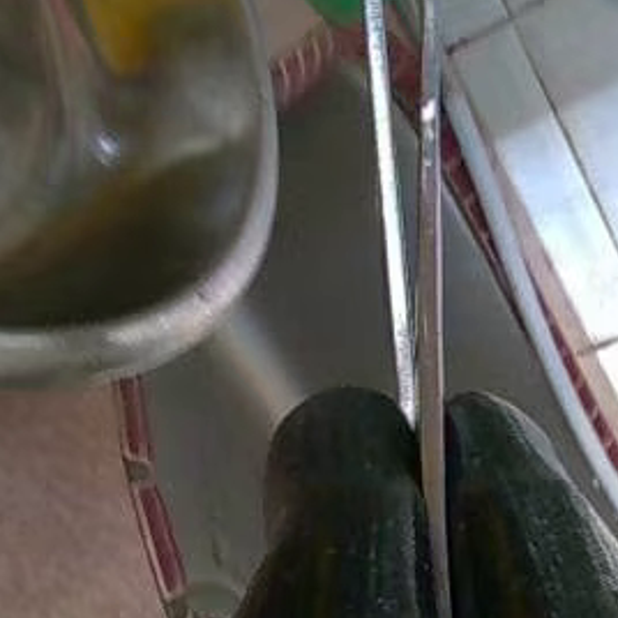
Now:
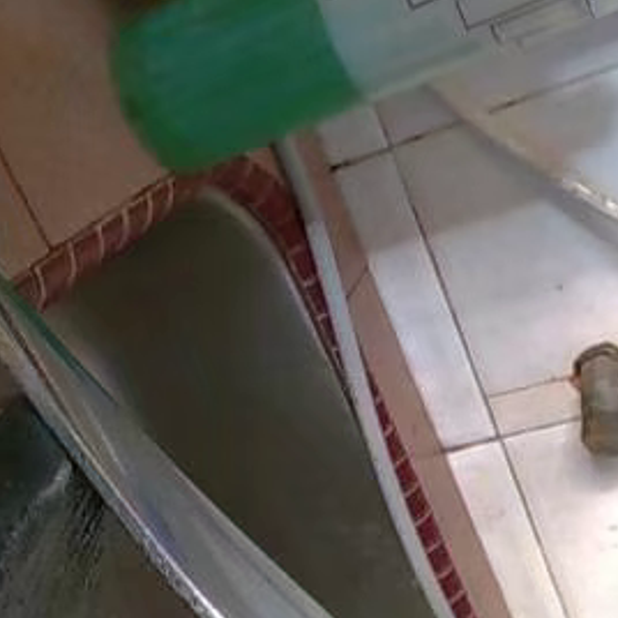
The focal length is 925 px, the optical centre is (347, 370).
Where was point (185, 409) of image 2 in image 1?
[328, 325]
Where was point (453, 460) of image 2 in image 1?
[603, 356]
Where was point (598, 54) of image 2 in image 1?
out of view
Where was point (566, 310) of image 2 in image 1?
out of view
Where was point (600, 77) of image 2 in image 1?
out of view
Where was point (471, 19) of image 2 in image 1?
out of view
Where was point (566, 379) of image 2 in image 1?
out of view
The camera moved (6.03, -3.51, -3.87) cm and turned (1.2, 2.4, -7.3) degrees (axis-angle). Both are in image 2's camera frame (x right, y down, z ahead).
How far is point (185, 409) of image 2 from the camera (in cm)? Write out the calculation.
In image 1: (328, 325)
Lens distortion: small
With the camera's turn undone = (328, 325) rotated by (-1.2, -2.4, 7.3) degrees = (294, 340)
Parallax in x = 294 - 185 = 109 px
Pixels from centre = 294 - 347 = -53 px
Depth = (focal length · move right - pixels from centre · move ahead) / parallax = (925 · 6.03 - (-53) · (-3.87)) / 109 = (5577.75 - 205.11) / 109 = 5372.64 / 109 = 49.3 cm
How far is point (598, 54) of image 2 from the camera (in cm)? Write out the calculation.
In image 1: out of view, so can't triangulate
Depth by eye ≈ 45.8 cm
